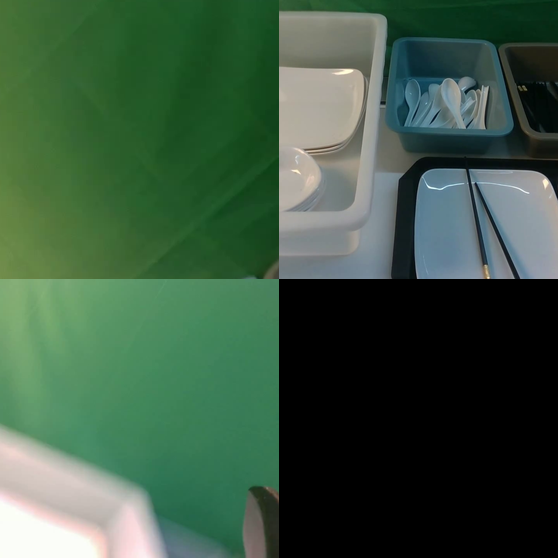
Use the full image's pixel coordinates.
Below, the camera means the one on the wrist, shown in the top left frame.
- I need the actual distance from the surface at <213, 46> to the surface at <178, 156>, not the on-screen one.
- 12.7 centimeters
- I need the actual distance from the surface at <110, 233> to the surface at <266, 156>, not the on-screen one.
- 20.2 centimeters
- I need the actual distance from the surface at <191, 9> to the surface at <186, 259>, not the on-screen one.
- 27.8 centimeters
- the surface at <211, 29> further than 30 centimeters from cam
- yes
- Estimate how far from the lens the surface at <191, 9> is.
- 63.5 centimeters
